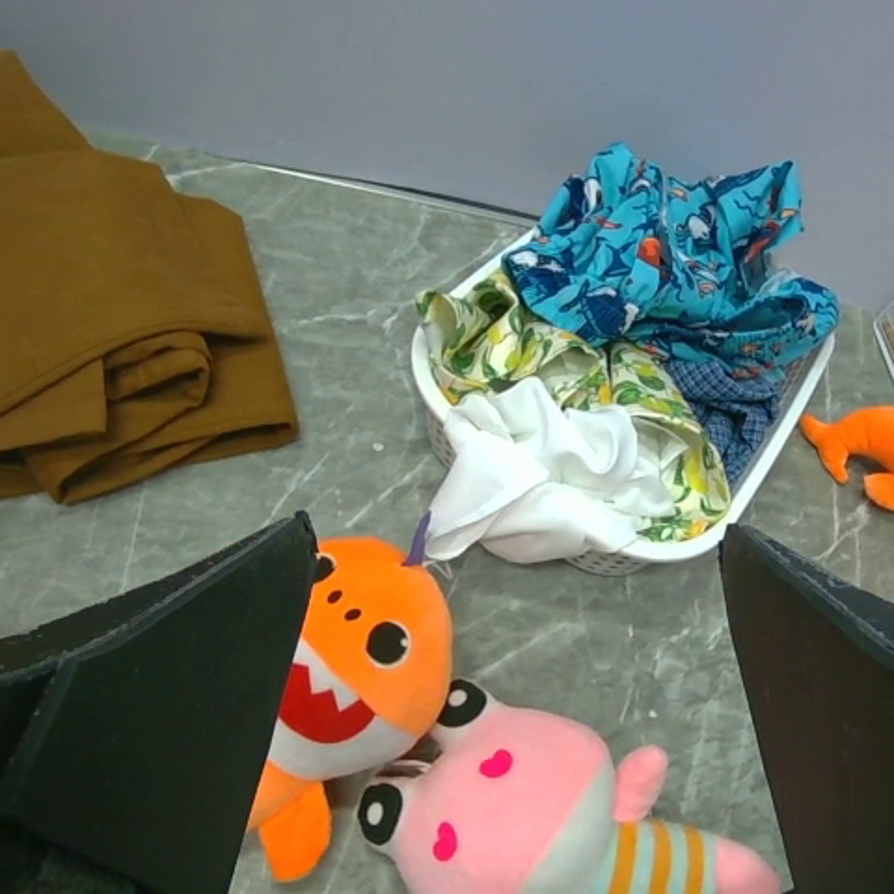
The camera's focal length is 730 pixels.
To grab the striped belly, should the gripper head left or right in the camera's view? Right.
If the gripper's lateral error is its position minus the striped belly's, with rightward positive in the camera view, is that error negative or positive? Negative.
